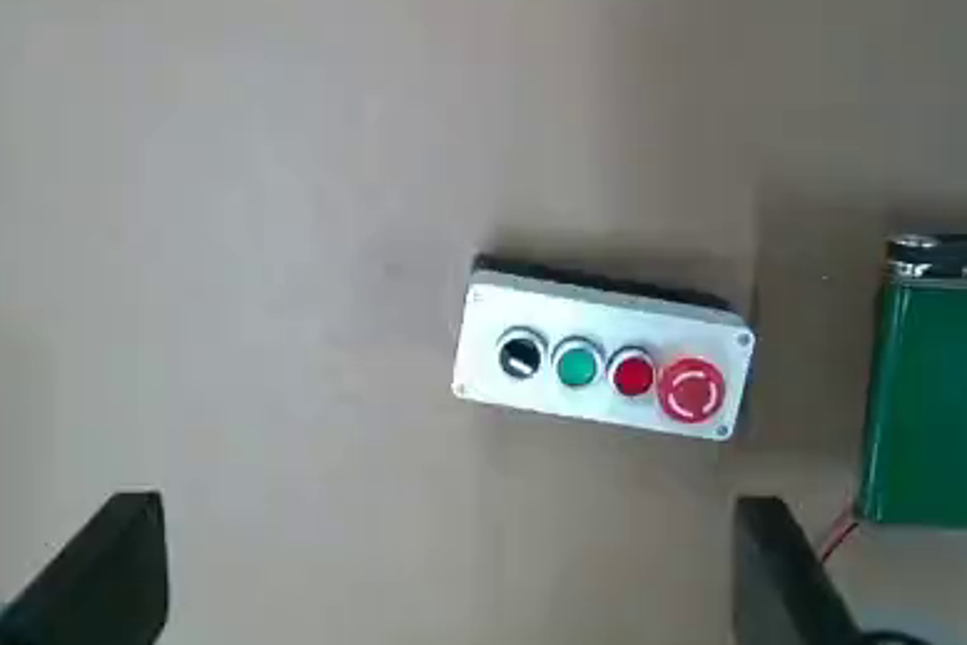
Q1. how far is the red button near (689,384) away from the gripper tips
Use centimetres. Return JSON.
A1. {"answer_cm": 41.4}

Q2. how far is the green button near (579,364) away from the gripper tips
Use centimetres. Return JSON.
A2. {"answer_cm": 40.6}

